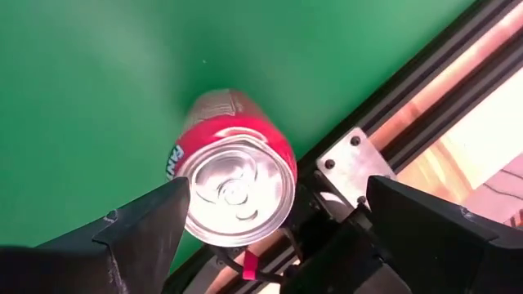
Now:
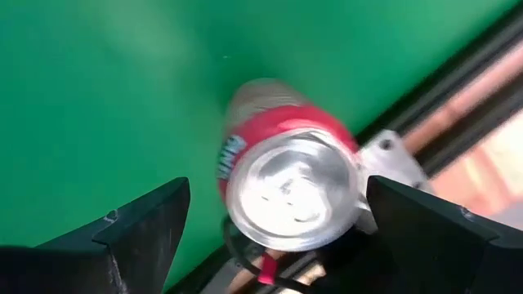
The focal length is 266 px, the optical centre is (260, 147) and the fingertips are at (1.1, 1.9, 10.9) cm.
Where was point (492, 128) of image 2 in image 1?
[452, 123]
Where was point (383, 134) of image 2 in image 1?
[353, 131]
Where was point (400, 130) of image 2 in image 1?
[367, 127]
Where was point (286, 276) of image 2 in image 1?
[268, 271]
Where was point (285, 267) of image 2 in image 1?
[267, 262]
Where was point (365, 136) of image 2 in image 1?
[337, 134]
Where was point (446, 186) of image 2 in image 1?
[411, 179]
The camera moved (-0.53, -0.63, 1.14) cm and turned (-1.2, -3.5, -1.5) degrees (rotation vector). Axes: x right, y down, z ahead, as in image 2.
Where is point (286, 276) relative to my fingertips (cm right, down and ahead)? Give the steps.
Same point in image 1: (268, 271)
Lens distortion: small
With the camera's turn undone = (268, 271) rotated by (1.2, 3.5, 1.5) degrees = (281, 265)
Parallax in y = 265 - 276 = -11 px
Pixels from centre = 265 - 147 = 118 px
Depth = (focal length × move down - pixels from centre × move ahead) / parallax = (266 × (-0.63) - 118 × 1.14) / (-11) = (-167.58 - 134.52) / (-11) = -302.1 / (-11) = 27.5 cm
Right of the camera = (x - centre x) × depth / focal length = (286 - 260) × 27.5 / 266 = 2.7 cm
Down from the camera = (y - centre y) × depth / focal length = (276 - 147) × 27.5 / 266 = 13.3 cm
From the fingertips = (right, down, depth) - fingertips = (2.7, 13.3, 27.5) - (1.1, 1.9, 10.9) = (1.6, 11.4, 16.6) cm
Would closing now pinch that exact spot? no
